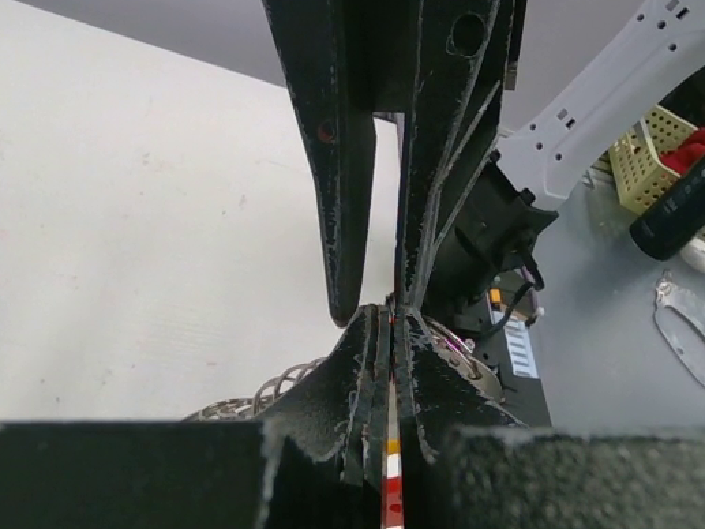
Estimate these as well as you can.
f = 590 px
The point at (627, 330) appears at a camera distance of 66.2 cm.
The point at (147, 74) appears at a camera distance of 63.2 cm.
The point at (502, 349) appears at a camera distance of 56.7 cm.
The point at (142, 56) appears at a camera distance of 64.7 cm.
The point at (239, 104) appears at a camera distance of 65.5 cm.
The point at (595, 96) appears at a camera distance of 44.9 cm.
